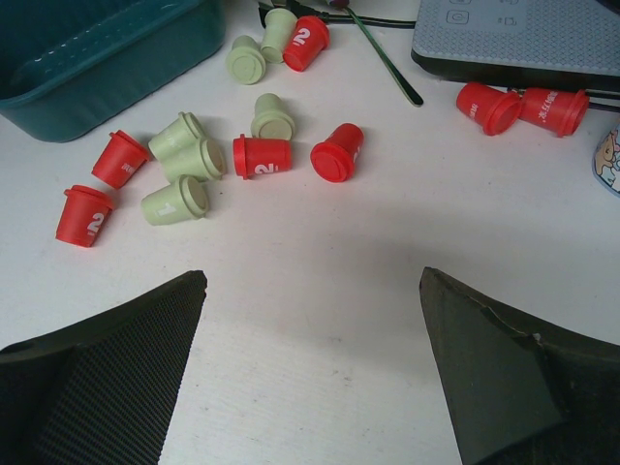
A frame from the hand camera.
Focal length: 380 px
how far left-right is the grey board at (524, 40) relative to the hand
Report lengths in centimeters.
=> 16.8 cm to the right
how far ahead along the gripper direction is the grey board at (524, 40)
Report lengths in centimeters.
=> 21.8 cm
